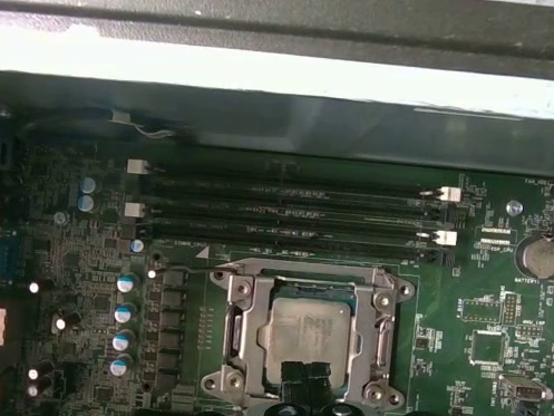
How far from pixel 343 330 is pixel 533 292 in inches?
3.96

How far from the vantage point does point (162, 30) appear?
7.3cm

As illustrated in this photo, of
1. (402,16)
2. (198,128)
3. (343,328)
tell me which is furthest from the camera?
(343,328)

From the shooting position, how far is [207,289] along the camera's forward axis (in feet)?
0.730

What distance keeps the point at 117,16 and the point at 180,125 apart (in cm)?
11.8

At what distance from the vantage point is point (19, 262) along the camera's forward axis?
22.1cm

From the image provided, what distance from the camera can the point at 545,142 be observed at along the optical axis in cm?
14.8

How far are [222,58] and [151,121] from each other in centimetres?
12.3

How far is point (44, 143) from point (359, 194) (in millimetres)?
161

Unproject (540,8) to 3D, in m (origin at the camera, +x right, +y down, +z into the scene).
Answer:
(0.044, -0.033, 0.073)

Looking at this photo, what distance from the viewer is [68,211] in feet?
0.727

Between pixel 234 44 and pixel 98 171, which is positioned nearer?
pixel 234 44

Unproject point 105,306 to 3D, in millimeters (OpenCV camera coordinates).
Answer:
(-86, 49, 221)

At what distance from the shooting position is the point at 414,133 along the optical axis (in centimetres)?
15.4

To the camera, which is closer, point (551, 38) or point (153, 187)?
point (551, 38)

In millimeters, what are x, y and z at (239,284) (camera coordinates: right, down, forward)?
(-18, 37, 215)

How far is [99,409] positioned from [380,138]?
19.0 cm

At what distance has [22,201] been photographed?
0.217 m

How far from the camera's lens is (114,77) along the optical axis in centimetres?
7.4

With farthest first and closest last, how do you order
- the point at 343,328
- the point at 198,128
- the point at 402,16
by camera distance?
the point at 343,328, the point at 198,128, the point at 402,16

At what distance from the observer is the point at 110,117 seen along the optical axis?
6.89 inches

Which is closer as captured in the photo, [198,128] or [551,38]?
[551,38]
